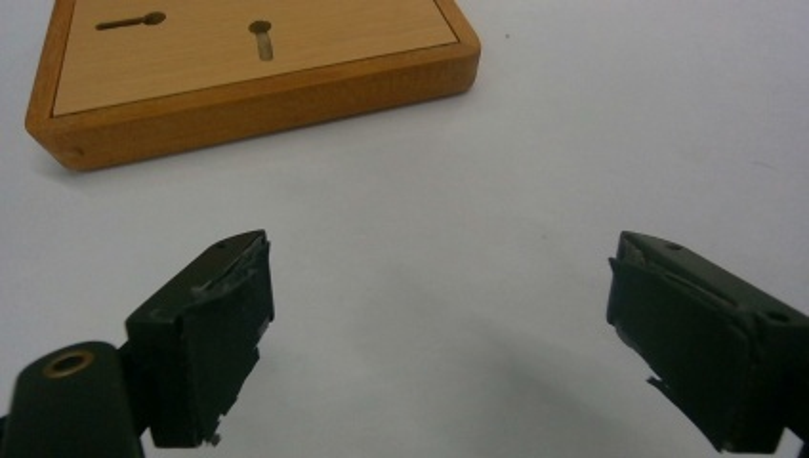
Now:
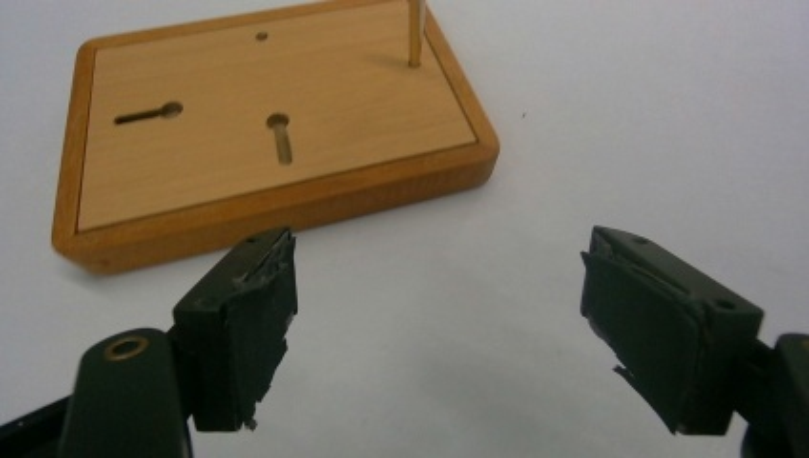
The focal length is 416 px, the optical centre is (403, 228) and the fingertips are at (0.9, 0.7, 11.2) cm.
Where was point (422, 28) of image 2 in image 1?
out of view
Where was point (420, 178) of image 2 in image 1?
[401, 73]
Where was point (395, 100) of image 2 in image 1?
[378, 9]
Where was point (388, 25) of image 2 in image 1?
out of view
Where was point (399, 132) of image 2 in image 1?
[381, 34]
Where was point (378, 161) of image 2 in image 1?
[359, 57]
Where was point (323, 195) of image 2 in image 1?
[303, 86]
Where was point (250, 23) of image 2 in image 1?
out of view
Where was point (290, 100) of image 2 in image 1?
[273, 9]
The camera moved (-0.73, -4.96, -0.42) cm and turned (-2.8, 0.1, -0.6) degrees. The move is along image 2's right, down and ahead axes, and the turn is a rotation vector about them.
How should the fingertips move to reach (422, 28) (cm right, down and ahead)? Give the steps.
Same point in image 1: out of view, so can't triangulate
Depth by eye ≈ 18.2 cm
Right of the camera = (x - centre x) * depth / focal length = (422 - 403) * 18.2 / 416 = 0.8 cm
Down from the camera = (y - centre y) * depth / focal length = (28 - 228) * 18.2 / 416 = -8.8 cm
Offset = (right, down, depth) - fingertips = (0.8, -8.8, 18.2) - (0.9, 0.7, 11.2) = (-0.1, -9.5, 7.0) cm
Between the fingers? no
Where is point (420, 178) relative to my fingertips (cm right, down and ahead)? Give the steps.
Same point in image 1: (401, 73)
Lens distortion: small
Corrected for the turn = (401, 73) rotated by (2.8, -0.1, 0.6) degrees = (402, 49)
Disparity in y = 49 - 178 = -129 px
Pixels from centre = 49 - 228 = -179 px
Depth = (focal length * move down - pixels from centre * move ahead) / disparity = (416 * (-4.96) - (-179) * (-0.42)) / (-129) = (-2063.36 - 75.18) / (-129) = -2138.54 / (-129) = 16.6 cm
Right of the camera = (x - centre x) * depth / focal length = (420 - 403) * 16.6 / 416 = 0.7 cm
Down from the camera = (y - centre y) * depth / focal length = (178 - 228) * 16.6 / 416 = -2.0 cm
Offset = (right, down, depth) - fingertips = (0.7, -2.0, 16.6) - (0.9, 0.7, 11.2) = (-0.2, -2.7, 5.4) cm
Between the fingers? no
